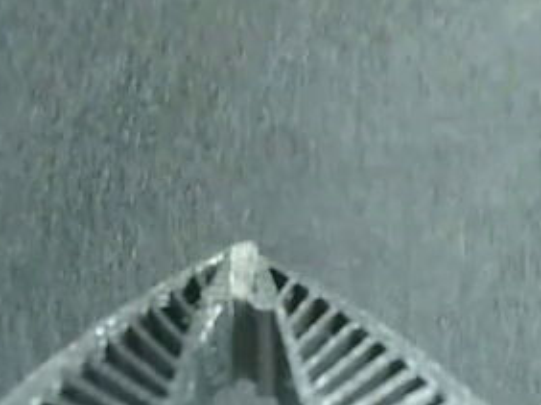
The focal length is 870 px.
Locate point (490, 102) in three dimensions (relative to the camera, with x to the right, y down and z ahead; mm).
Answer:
(47, -21, 182)

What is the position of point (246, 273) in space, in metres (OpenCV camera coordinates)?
(-0.003, 0.010, 0.125)

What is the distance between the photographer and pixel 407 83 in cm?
18.3

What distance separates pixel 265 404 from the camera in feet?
0.528

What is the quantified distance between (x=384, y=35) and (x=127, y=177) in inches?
2.48

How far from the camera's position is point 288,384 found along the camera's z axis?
4.11 inches

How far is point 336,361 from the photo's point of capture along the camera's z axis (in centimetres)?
10.6

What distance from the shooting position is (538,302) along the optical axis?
0.168 metres

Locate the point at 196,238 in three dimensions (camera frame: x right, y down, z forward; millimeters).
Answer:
(-14, 7, 171)

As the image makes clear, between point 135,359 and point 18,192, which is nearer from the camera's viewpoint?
point 135,359

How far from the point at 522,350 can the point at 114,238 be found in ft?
0.264

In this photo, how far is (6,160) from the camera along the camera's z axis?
0.576ft

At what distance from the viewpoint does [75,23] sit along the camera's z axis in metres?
0.186

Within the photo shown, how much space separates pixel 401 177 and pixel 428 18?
0.039m

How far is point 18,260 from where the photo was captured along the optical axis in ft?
0.554

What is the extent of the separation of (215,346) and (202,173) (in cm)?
6.5

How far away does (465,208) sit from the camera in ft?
0.572

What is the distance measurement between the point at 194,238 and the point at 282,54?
4.4cm

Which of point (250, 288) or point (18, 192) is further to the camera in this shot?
point (18, 192)

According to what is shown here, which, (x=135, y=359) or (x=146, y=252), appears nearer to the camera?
(x=135, y=359)

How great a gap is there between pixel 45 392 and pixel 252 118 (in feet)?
0.306
